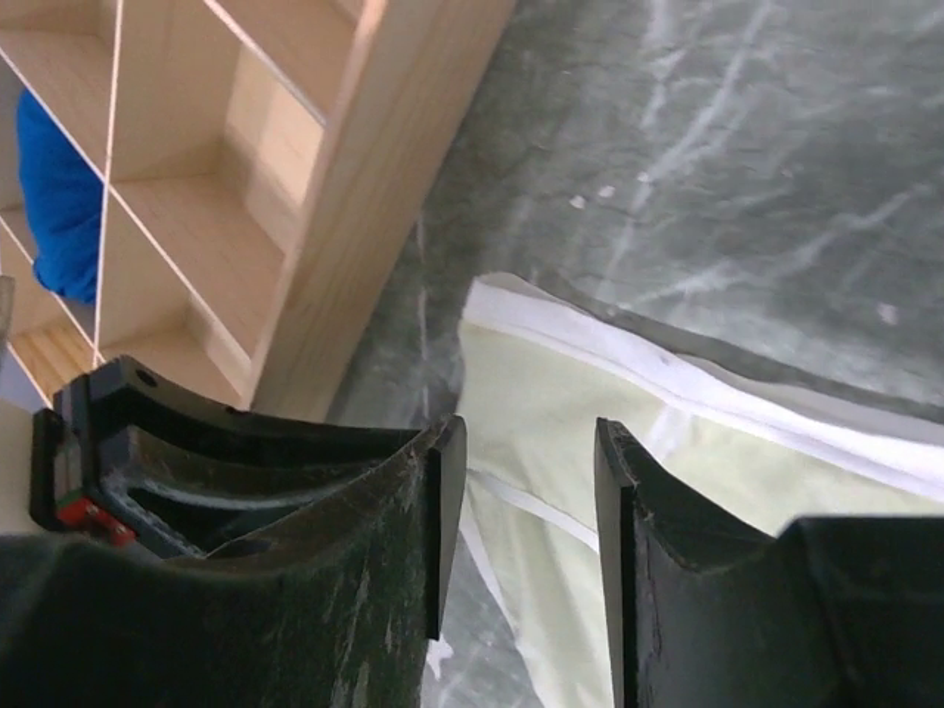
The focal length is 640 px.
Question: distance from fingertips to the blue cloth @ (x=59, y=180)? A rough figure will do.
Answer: 296 millimetres

